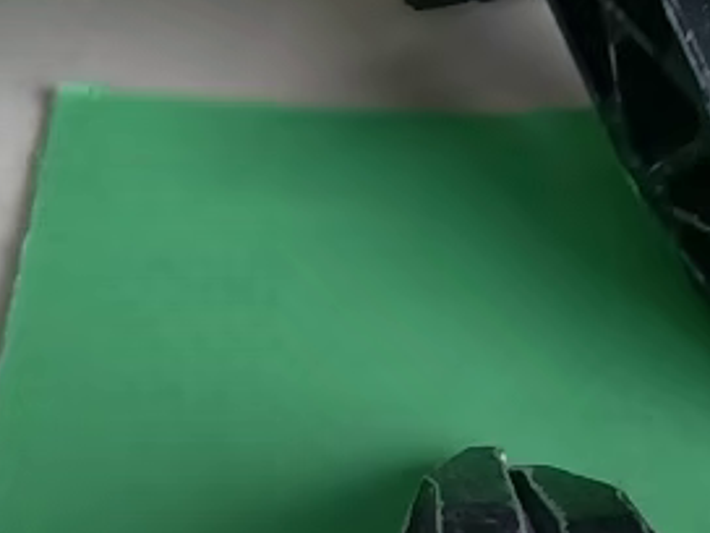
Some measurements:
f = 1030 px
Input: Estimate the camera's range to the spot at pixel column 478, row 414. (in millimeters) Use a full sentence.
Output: Seen from the camera, the spot at pixel column 478, row 414 lies at a depth of 108 mm.
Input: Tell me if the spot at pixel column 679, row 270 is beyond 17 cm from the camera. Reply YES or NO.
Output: NO
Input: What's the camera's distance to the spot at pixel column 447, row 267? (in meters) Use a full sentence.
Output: The spot at pixel column 447, row 267 appears at a camera distance of 0.117 m.
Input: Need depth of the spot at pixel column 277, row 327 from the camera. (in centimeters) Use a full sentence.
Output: The distance from the camera to the spot at pixel column 277, row 327 is 11.1 cm.
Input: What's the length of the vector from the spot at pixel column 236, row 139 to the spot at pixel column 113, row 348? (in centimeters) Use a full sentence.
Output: The actual distance between the spot at pixel column 236, row 139 and the spot at pixel column 113, row 348 is close to 3.0 cm.
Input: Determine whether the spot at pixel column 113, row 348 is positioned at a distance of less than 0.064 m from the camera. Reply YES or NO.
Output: NO
